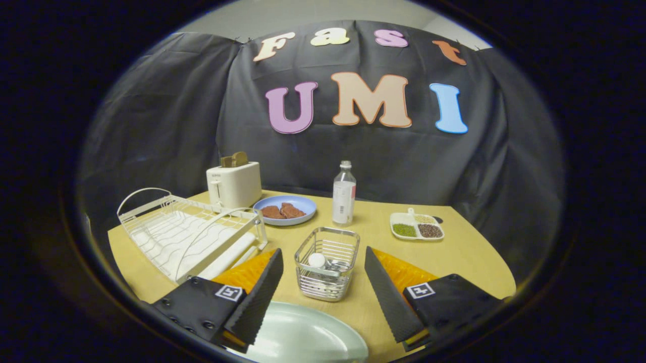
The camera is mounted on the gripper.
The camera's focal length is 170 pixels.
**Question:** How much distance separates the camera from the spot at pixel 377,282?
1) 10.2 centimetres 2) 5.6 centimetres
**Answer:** 1) 10.2 centimetres

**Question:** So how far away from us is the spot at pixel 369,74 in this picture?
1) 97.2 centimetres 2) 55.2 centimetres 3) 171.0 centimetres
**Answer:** 2) 55.2 centimetres

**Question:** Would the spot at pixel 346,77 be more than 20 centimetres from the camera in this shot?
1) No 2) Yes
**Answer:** 2) Yes

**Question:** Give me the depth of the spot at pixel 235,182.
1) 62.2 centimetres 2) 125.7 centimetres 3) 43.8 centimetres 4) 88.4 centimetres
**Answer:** 3) 43.8 centimetres

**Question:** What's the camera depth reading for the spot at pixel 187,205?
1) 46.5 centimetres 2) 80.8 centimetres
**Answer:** 1) 46.5 centimetres

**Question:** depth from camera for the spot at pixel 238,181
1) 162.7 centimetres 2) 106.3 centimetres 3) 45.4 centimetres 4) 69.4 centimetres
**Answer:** 3) 45.4 centimetres

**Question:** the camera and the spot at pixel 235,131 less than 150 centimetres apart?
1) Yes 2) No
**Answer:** 1) Yes

